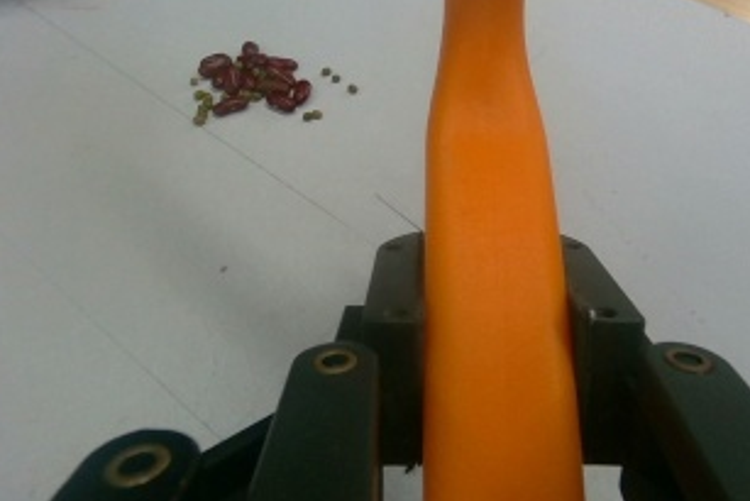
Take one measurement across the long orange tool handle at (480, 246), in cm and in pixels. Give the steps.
True size ~ 2.3 cm
Edge pixels: (426, 246), (560, 246)
Size in pixels = 560 - 426 = 134 px
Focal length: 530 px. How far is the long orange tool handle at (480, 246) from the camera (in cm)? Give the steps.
Distance = focal length * true size / size in pixels = 530 * 2.3 / 134 = 9.1 cm
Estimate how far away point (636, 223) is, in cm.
24.4
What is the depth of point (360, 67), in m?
0.289
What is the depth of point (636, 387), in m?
0.076
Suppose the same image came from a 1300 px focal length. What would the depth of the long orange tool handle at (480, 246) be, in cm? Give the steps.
Distance = focal length * true size / size in pixels = 1300 * 2.3 / 134 = 22.3 cm
